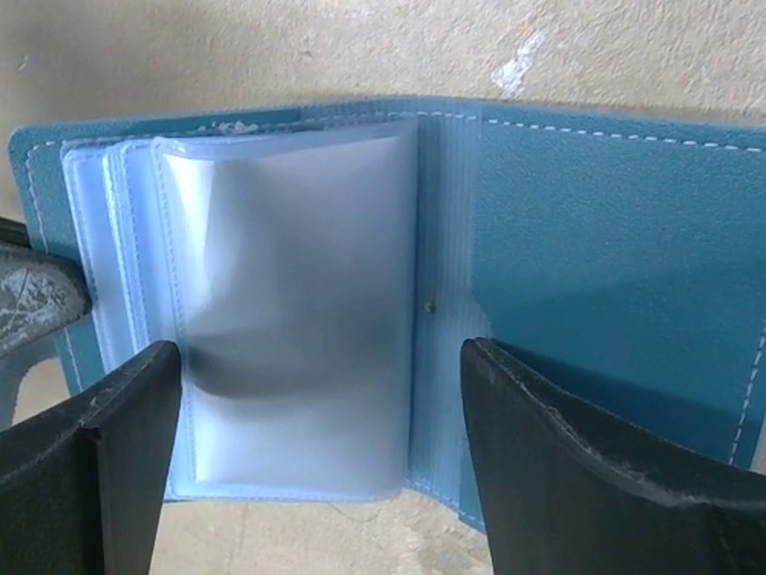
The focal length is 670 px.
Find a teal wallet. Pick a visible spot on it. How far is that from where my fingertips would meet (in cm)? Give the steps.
Where the fingertips would meet: pixel (319, 352), depth ≈ 15.0 cm
Teal wallet: pixel (608, 238), depth ≈ 12.0 cm
Ahead = object depth - fingertip depth = 12.0 - 15.0 = -3.0 cm
Right of the fingertips ≈ 5.3 cm
Down from the fingertips ≈ -2.3 cm
Straight-line distance = √(ahead² + right² + down²) = √((-3.0)² + 5.3² + (-2.3)²) = 6.5 cm
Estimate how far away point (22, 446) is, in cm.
8.6
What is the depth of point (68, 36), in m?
0.189
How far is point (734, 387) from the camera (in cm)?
11.7
